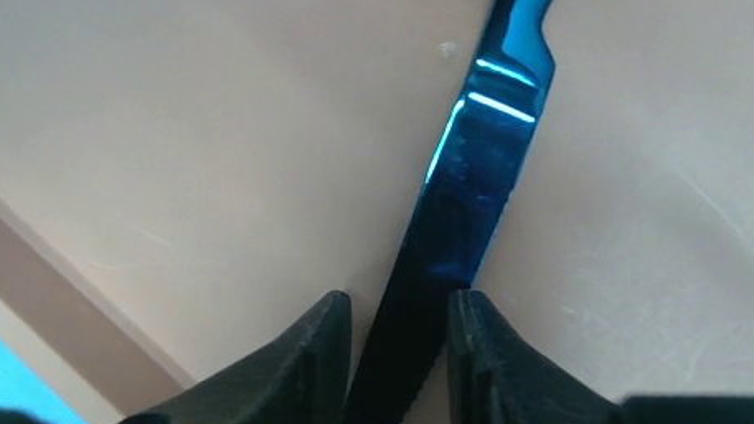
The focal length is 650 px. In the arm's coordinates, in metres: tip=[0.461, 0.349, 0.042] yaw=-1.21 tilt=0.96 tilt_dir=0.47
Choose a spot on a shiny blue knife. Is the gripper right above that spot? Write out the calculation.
Shiny blue knife: pixel (477, 160)
Spot straight below the gripper: (400, 301)
Offset right in the image: about 0.018 m
Offset up in the image: about 0.033 m
Image right, in the arm's axes = (cos(yaw), sin(yaw)) = (cos(-1.21), sin(-1.21)) = (0.353, -0.936)
Image up, in the arm's axes = (-sin(yaw), cos(yaw)) = (0.936, 0.353)
Move = offset right * image right + offset up * image up = 0.018 * (0.353, -0.936) + 0.033 * (0.936, 0.353) = (0.037, -0.005) m
Goal = tip + move = (0.461, 0.349) + (0.037, -0.005) = (0.498, 0.344) m
Distance to move = sqrt(0.037^2 + (-0.005)^2) = 0.037 m
Lined up (within 0.02 m)? 0.037 >= 0.02, so no
